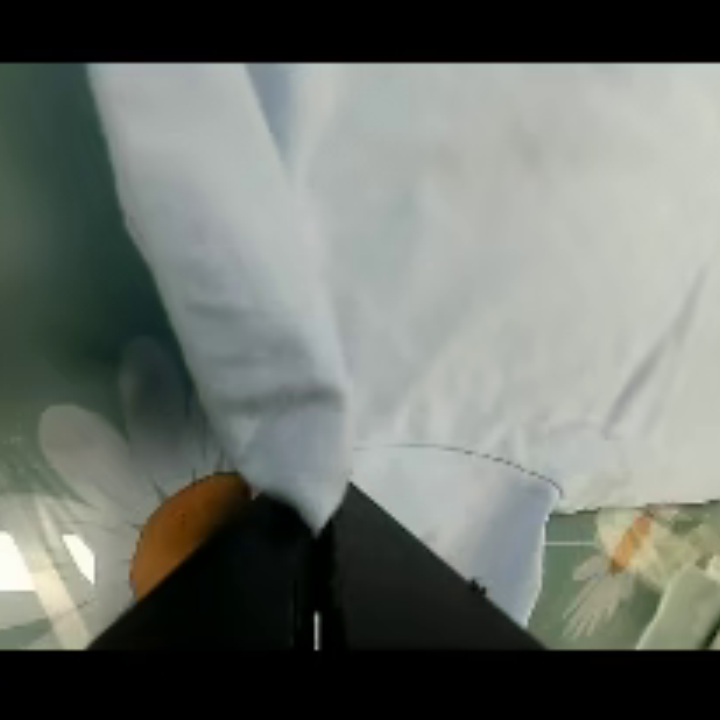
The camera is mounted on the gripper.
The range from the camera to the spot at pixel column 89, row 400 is 6.2 inches.
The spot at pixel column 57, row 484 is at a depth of 6.4 inches.
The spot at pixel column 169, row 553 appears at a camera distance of 7.4 inches.
